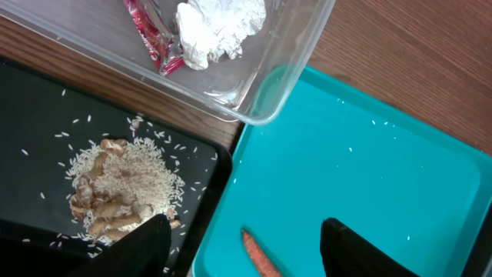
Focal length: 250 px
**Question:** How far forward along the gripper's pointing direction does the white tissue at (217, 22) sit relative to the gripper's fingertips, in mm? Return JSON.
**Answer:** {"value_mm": 201}

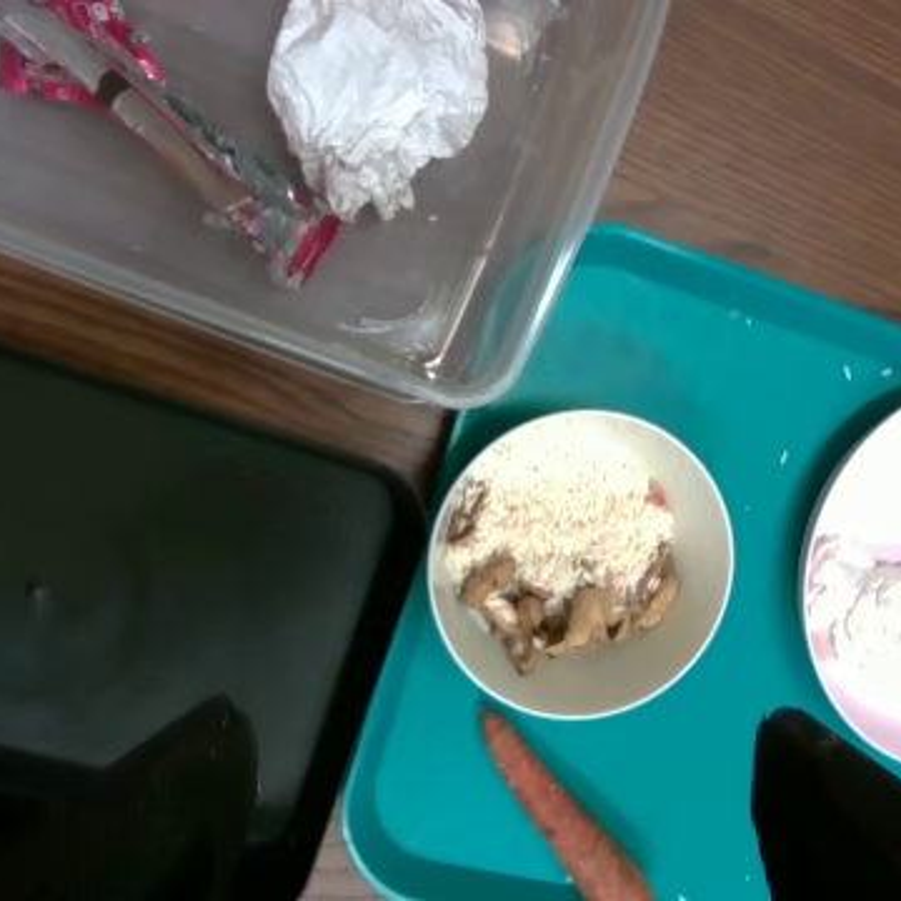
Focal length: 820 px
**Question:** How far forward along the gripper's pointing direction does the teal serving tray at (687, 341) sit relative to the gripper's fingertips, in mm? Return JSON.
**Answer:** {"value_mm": 270}

